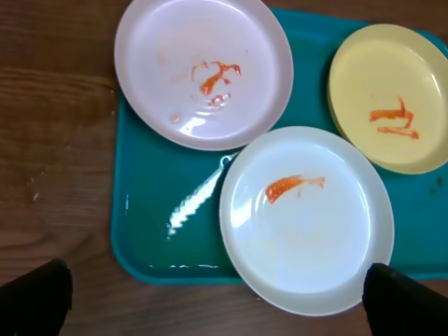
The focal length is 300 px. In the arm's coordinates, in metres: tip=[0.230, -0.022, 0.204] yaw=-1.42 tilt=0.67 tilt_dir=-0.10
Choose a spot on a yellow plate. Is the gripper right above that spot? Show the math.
Yellow plate: pixel (396, 90)
Where the gripper would land: (175, 241)
Offset right in the picture ≈ 0.266 m
Offset up in the picture ≈ 0.182 m
Picture right, in the arm's axes = (cos(yaw), sin(yaw)) = (cos(-1.42), sin(-1.42)) = (0.150, -0.989)
Picture up, in the arm's axes = (-sin(yaw), cos(yaw)) = (0.989, 0.150)
Move = offset right × picture right + offset up × picture up = 0.266 × (0.150, -0.989) + 0.182 × (0.989, 0.150) = (0.220, -0.236) m
Goal = tip + move = (0.230, -0.022) + (0.220, -0.236) = (0.450, -0.258) m
Distance to move = √(0.220² + (-0.236)²) = 0.323 m
Lined up (within 0.02 m)? 0.323 ≥ 0.02, so no
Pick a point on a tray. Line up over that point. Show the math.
Tray: pixel (170, 174)
Where the gripper would land: (175, 241)
Offset right in the picture ≈ -0.008 m
Offset up in the picture ≈ 0.067 m
Picture right, in the arm's axes = (cos(yaw), sin(yaw)) = (cos(-1.42), sin(-1.42)) = (0.150, -0.989)
Picture up, in the arm's axes = (-sin(yaw), cos(yaw)) = (0.989, 0.150)
Move = offset right × picture right + offset up × picture up = -0.008 × (0.150, -0.989) + 0.067 × (0.989, 0.150) = (0.065, 0.018) m
Goal = tip + move = (0.230, -0.022) + (0.065, 0.018) = (0.295, -0.004) m
Distance to move = √(0.065² + 0.018²) = 0.067 m
Lined up before moving (within 0.02 m)? 0.067 ≥ 0.02, so no
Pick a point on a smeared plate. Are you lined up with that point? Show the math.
Smeared plate: pixel (306, 241)
Where the gripper would land: (175, 241)
Offset right in the picture ≈ 0.134 m
Offset up in the picture ≈ 0.000 m
Picture right, in the arm's axes = (cos(yaw), sin(yaw)) = (cos(-1.42), sin(-1.42)) = (0.150, -0.989)
Picture up, in the arm's axes = (-sin(yaw), cos(yaw)) = (0.989, 0.150)
Move = offset right × picture right + offset up × picture up = 0.134 × (0.150, -0.989) + 0.000 × (0.989, 0.150) = (0.020, -0.133) m
Goal = tip + move = (0.230, -0.022) + (0.020, -0.133) = (0.250, -0.155) m
Distance to move = √(0.020² + (-0.133)²) = 0.134 m
Lined up (within 0.02 m)? 0.134 ≥ 0.02, so no
